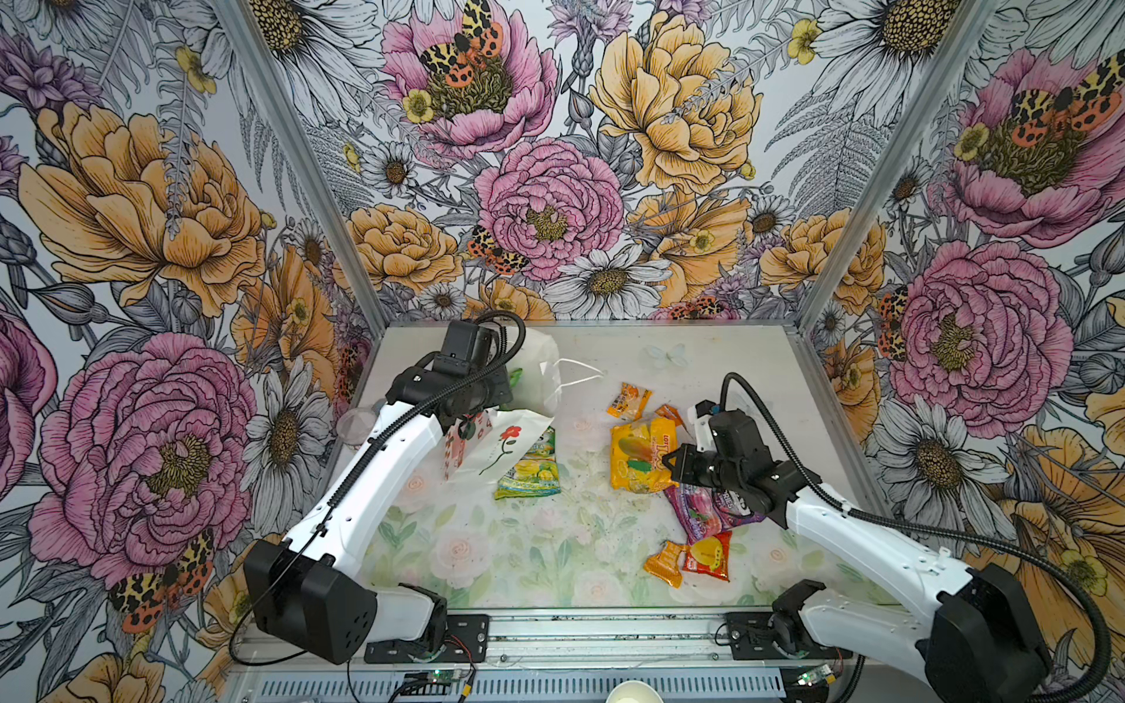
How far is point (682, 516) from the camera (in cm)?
86.9
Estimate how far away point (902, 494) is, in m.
0.93
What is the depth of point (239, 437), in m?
0.74
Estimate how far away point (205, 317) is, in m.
0.67
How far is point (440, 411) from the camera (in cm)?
51.8
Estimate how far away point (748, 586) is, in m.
0.82
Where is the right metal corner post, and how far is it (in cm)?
(858, 211), 100.5 cm
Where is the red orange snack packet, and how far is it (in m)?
(711, 554), 0.830 m
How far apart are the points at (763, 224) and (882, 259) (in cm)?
26.3
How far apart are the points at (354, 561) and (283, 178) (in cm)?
77.0
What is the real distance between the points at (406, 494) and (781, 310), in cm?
107.7
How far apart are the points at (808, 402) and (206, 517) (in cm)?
120.6
